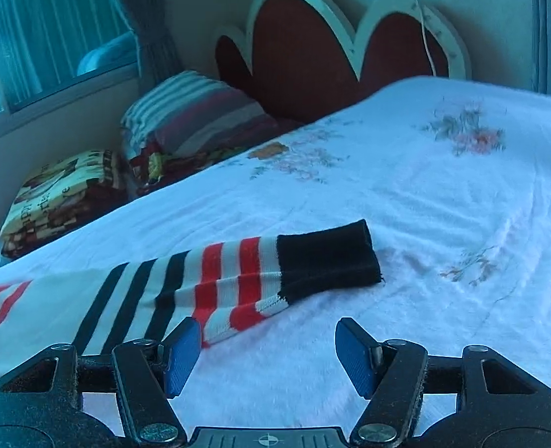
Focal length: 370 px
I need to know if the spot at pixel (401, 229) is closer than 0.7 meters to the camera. yes
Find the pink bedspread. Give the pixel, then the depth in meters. not in view
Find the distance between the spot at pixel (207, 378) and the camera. about 0.232 meters
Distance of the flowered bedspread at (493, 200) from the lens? about 0.329 meters
